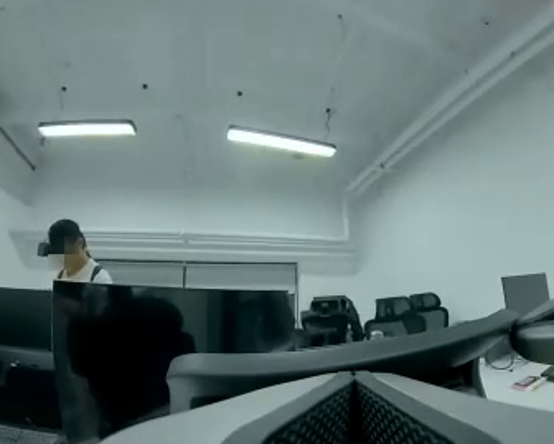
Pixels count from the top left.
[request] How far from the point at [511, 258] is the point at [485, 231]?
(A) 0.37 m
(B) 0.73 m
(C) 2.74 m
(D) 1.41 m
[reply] A
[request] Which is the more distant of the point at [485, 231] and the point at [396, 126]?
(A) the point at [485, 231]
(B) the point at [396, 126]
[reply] B
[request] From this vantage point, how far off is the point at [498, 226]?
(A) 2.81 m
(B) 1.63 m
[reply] B
